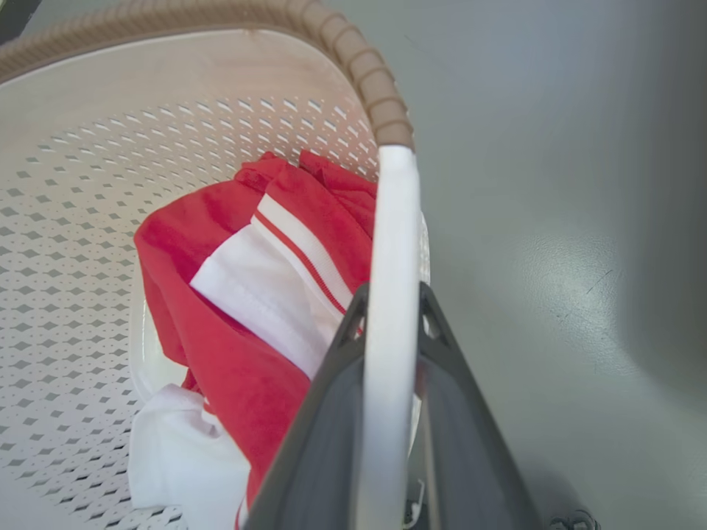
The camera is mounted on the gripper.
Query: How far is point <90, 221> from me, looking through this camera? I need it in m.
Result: 0.272 metres
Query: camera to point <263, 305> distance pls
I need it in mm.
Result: 178 millimetres
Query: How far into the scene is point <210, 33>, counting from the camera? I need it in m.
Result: 0.138 metres
